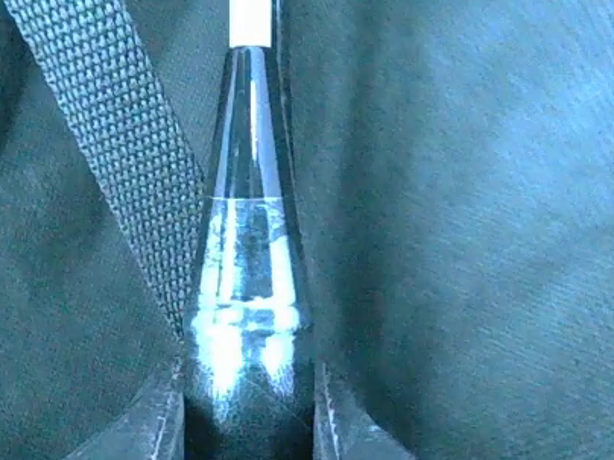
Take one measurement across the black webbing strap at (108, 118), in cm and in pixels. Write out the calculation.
Real size ≈ 2.3 cm
Edges: (74, 136), (162, 90)
Size in the image = √((162 − 74)² + (136 − 90)²) = 99 px
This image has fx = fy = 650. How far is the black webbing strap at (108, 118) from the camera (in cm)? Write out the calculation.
Distance from the camera = focal length × real size ÷ size in the image = 650 × 2.3 ÷ 99 = 15.1 cm
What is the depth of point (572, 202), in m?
0.171
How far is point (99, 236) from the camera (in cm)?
20.0
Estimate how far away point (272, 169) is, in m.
0.120
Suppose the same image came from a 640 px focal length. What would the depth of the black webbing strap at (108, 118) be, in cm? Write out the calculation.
Distance from the camera = focal length × real size ÷ size in the image = 640 × 2.3 ÷ 99 = 14.9 cm
